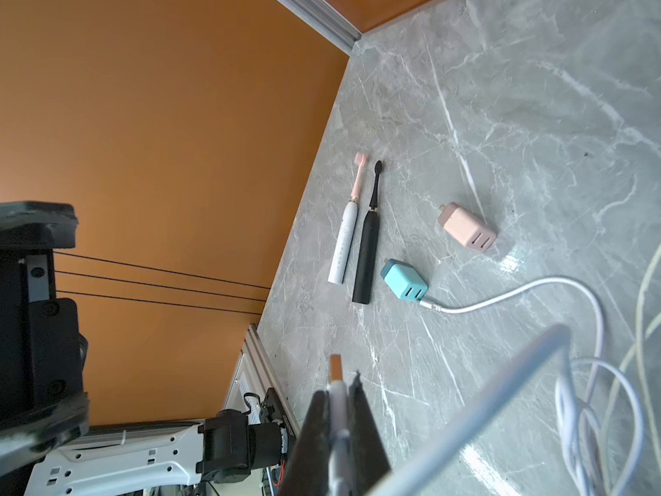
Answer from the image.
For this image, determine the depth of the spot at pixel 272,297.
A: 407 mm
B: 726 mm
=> B
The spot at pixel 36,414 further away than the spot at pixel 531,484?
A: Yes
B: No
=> B
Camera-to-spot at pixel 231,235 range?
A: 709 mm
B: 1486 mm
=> A
